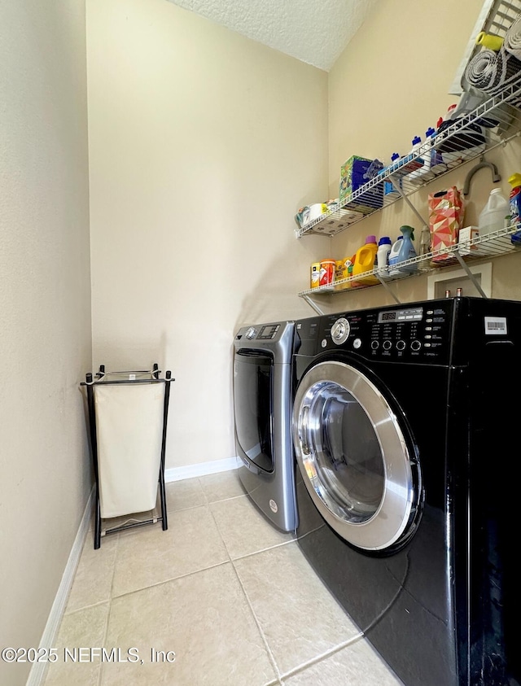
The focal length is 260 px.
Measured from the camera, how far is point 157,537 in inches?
48.0

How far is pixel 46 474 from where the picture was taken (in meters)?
0.76

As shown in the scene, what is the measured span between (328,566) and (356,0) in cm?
297

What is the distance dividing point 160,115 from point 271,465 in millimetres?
2083

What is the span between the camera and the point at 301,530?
1097mm

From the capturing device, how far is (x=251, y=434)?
1382mm

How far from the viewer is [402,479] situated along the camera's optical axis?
24.4 inches

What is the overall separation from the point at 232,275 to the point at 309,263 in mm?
642

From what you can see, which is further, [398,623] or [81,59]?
[81,59]

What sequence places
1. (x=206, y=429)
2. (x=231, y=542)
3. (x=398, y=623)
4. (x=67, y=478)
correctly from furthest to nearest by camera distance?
(x=206, y=429)
(x=231, y=542)
(x=67, y=478)
(x=398, y=623)

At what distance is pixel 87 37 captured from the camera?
145 centimetres

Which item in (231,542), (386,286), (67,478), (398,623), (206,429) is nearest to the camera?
(398,623)

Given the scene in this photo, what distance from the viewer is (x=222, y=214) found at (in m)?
1.77

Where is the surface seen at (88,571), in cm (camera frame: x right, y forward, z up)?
(-67, 103, -89)

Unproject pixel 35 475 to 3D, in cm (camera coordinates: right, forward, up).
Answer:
(-58, 69, -34)

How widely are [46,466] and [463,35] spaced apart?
2328mm

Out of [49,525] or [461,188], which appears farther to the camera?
[461,188]

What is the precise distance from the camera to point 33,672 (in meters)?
0.65

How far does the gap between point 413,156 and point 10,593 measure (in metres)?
1.84

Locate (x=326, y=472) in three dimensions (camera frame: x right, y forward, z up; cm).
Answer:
(25, 98, -48)

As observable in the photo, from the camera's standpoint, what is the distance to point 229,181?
178 cm

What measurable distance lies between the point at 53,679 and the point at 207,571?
1.55 ft

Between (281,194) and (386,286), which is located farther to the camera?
(281,194)
